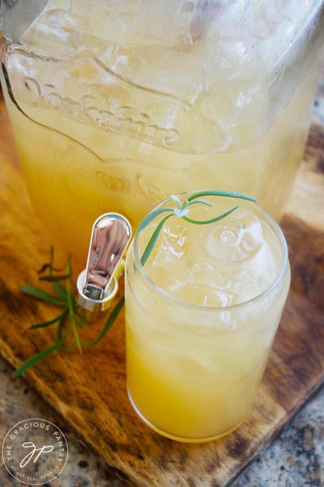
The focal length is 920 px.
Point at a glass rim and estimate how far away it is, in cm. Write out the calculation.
Location: (208, 306)
Edges: (140, 271), (287, 256)
Apparent size = √((287 - 140)² + (271 - 256)²) = 148 px
Actual size ≈ 6.3 cm
Depth = focal length × actual size / apparent size = 920 × 6.3 / 148 = 39.2 cm
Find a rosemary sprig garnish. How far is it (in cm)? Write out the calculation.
Location: (65, 314)
Edges: (52, 247), (61, 350)
Apparent size = √((61 - 52)² + (350 - 247)²) = 103 px
Actual size ≈ 5.6 cm
Depth = focal length × actual size / apparent size = 920 × 5.6 / 103 = 50.0 cm
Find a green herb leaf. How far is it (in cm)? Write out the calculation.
Location: (184, 213)
Edges: (138, 231), (251, 196)
Apparent size = √((251 - 138)² + (231 - 196)²) = 118 px
Actual size ≈ 5.2 cm
Depth = focal length × actual size / apparent size = 920 × 5.2 / 118 = 40.5 cm
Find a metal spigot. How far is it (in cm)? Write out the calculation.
Location: (103, 265)
Edges: (89, 320), (117, 214)
Apparent size = √((117 - 89)² + (320 - 214)²) = 110 px
Actual size ≈ 5.3 cm
Depth = focal length × actual size / apparent size = 920 × 5.3 / 110 = 44.3 cm
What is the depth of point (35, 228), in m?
0.542
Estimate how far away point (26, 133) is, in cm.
47.6
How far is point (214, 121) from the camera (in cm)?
43.2
